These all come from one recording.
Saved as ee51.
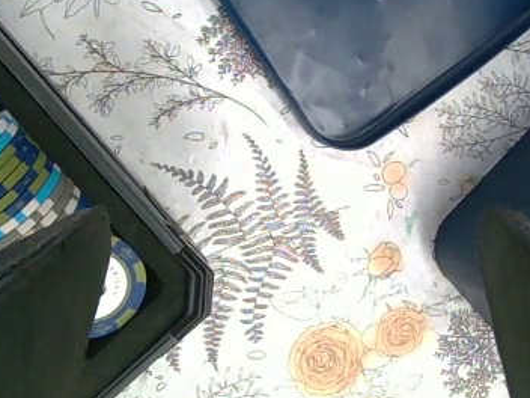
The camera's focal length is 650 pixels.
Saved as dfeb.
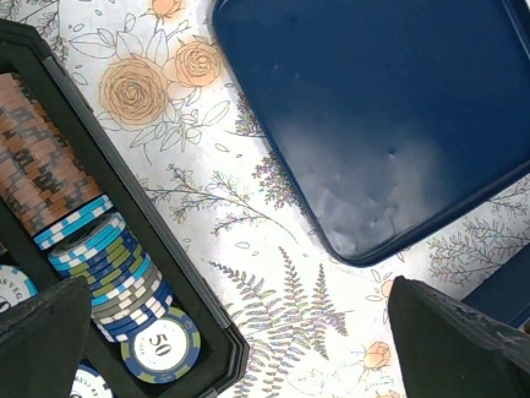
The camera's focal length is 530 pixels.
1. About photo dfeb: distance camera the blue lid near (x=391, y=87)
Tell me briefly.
That's 13.2 inches.
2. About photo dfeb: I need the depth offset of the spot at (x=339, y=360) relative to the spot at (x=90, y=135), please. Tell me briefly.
3.1 inches farther.
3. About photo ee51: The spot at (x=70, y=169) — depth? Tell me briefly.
Depth: 9.2 inches.
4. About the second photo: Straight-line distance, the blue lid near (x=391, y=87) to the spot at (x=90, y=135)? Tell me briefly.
Close to 7.4 inches.
